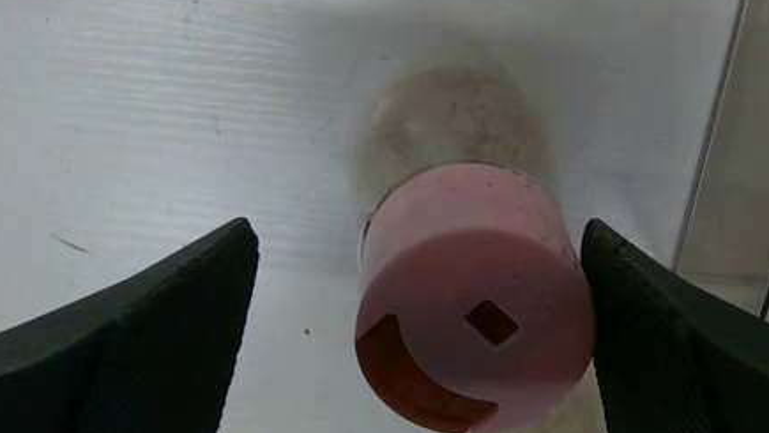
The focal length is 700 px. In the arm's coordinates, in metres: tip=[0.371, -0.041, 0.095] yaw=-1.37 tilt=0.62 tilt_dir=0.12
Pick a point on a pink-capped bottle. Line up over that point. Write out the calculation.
Pink-capped bottle: at (474, 322)
Where the gripper would land: (413, 229)
Error right in the picture ~ 0.010 m
Error up in the picture ~ -0.009 m
Picture right, in the arm's axes = (cos(yaw), sin(yaw)) = (cos(-1.37), sin(-1.37)) = (0.199, -0.980)
Picture up, in the arm's axes = (-sin(yaw), cos(yaw)) = (0.980, 0.199)
Move = error right * picture right + error up * picture up = 0.010 * (0.199, -0.980) + (-0.009) * (0.980, 0.199) = (-0.007, -0.012) m
Goal = tip + move = (0.371, -0.041) + (-0.007, -0.012) = (0.364, -0.053) m
Distance to move = sqrt((-0.007)**2 + (-0.012)**2) = 0.014 m
Lined up already (within 0.02 m)? 0.014 < 0.02, so yes
